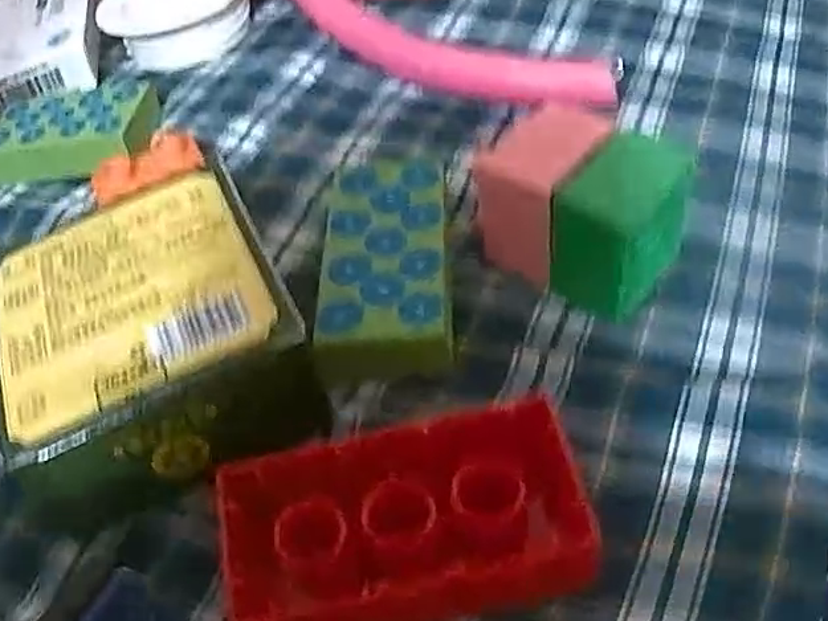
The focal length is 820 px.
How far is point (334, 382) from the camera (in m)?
0.178
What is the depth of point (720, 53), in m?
0.263
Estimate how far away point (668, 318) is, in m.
0.188
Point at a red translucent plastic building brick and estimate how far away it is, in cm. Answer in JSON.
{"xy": [453, 515], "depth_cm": 13.5}
